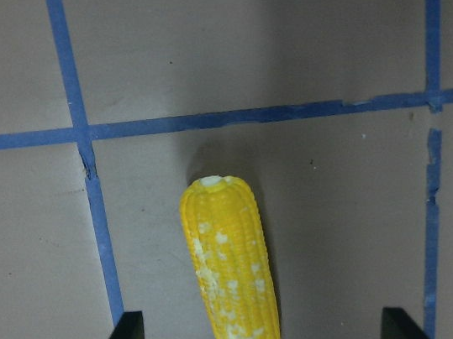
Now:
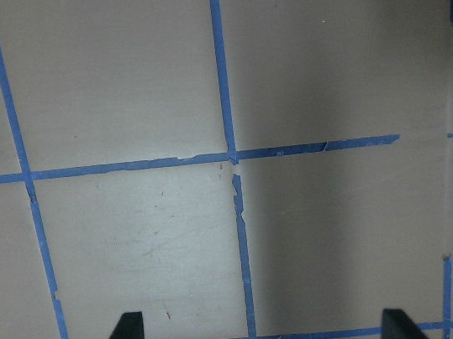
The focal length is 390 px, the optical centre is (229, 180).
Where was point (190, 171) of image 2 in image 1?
[360, 124]
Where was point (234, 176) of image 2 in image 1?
[430, 131]
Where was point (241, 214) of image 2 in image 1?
[433, 195]
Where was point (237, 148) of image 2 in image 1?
[442, 86]
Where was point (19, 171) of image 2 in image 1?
[68, 124]
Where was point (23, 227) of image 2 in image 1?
[73, 221]
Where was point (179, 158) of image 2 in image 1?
[346, 101]
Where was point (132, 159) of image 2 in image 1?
[266, 104]
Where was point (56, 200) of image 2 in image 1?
[132, 174]
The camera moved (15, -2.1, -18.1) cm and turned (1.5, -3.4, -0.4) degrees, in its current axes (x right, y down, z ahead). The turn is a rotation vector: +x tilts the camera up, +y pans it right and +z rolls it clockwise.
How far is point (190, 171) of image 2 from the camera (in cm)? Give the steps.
In image 1: (360, 124)
Lens distortion: small
Corrected for the turn = (360, 124) rotated by (-1.5, 3.4, 0.4) degrees = (386, 134)
Disparity in x = 386 − 190 = 196 px
Pixels from centre = 386 − 229 = 157 px
Depth = (focal length × move right − pixels from centre × move ahead) ÷ disparity = (390 × 15 − 157 × (-18.1)) ÷ 196 = (5850 − (-2841.7)) ÷ 196 = 8691.7 ÷ 196 = 44.3 cm
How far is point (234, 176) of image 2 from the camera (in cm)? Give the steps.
In image 1: (430, 131)
Lens distortion: small
Corrected for the turn = (430, 131) rotated by (-1.5, 3.4, 0.4) degrees = (460, 141)
Disparity in x = 460 − 234 = 226 px
Pixels from centre = 460 − 229 = 231 px
Depth = (focal length × move right − pixels from centre × move ahead) ÷ disparity = (390 × 15 − 231 × (-18.1)) ÷ 226 = (5850 − (-4181.1)) ÷ 226 = 10031.1 ÷ 226 = 44.4 cm
